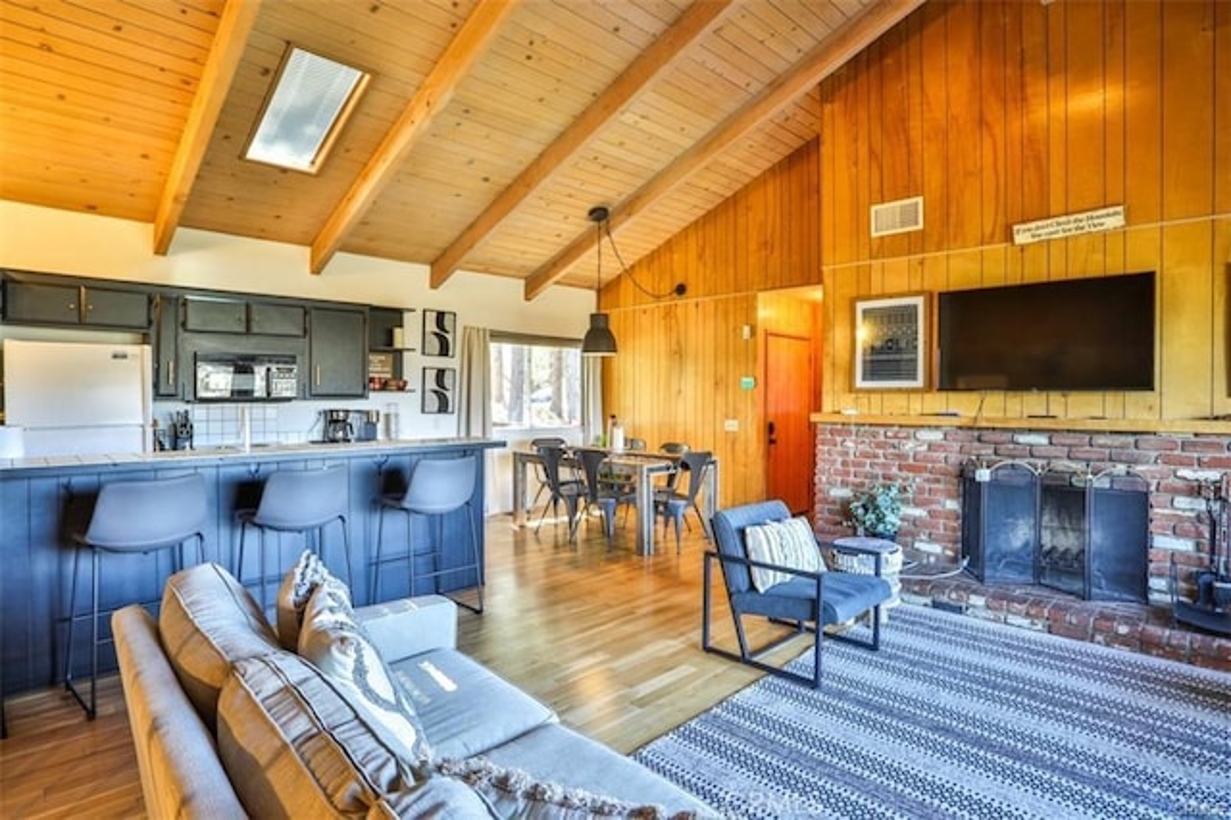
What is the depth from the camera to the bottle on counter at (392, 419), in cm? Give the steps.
Edges: (389, 402), (393, 440)
True span across the view ~ 39.6 cm
Span in pixels = sqrt((393 - 389)**2 + (440 - 402)**2) = 38 px
Focal length ~ 660 px
Depth = focal length * true span / span in pixels = 660 * 39.6 / 38 = 687.8 cm
